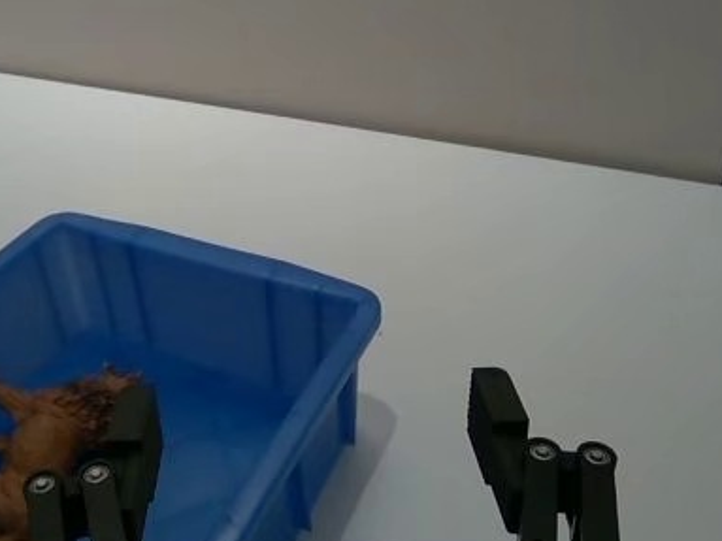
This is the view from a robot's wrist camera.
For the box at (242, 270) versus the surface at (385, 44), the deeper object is the surface at (385, 44).
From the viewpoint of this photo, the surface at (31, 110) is 24 inches away.
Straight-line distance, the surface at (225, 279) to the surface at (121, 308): 3 inches.
